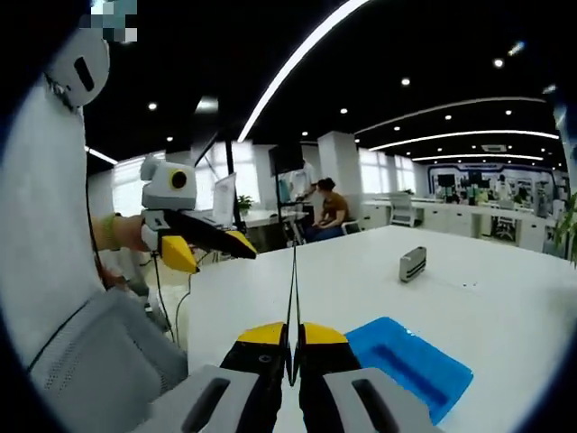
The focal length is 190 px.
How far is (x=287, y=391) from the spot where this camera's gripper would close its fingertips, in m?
0.146

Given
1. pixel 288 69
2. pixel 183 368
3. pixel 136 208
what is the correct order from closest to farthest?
pixel 183 368
pixel 288 69
pixel 136 208

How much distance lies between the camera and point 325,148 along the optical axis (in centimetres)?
408.8

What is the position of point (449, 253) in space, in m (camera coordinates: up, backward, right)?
(-0.081, -0.528, 0.593)

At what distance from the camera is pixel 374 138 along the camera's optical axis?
4.476 m

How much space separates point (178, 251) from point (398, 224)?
3134mm

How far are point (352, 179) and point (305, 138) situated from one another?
5.482ft

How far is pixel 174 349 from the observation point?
0.217m

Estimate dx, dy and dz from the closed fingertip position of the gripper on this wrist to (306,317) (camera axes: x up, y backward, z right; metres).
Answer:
(-0.104, -0.212, 0.025)

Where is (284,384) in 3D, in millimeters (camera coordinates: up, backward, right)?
(-197, -187, -8)

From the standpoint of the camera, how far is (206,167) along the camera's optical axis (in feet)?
12.798

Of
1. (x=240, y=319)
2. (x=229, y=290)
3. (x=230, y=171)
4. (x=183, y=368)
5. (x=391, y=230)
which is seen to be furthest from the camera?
(x=391, y=230)

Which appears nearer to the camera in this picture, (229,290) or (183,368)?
(183,368)

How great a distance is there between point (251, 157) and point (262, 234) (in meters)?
2.430

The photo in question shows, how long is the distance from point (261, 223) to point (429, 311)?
201.9cm

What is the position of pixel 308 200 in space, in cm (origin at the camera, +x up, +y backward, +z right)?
(41.6, -255.4, 24.0)

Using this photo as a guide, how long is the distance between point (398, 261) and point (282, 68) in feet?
7.193

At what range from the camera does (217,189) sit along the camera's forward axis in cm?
95.9

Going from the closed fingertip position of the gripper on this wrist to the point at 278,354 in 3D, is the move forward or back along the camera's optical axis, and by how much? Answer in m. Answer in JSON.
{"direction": "back", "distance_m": 0.058}

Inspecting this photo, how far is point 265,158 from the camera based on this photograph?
452.2 centimetres

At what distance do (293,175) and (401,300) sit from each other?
2.653 m

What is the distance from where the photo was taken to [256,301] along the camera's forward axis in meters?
0.411

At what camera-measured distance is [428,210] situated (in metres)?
2.153

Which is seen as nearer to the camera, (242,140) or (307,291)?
(307,291)

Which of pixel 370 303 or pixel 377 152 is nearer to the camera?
pixel 370 303

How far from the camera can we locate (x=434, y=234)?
795mm

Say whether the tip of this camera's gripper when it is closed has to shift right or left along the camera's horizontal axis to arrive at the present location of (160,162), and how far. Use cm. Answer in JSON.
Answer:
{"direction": "left", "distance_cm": 17.1}
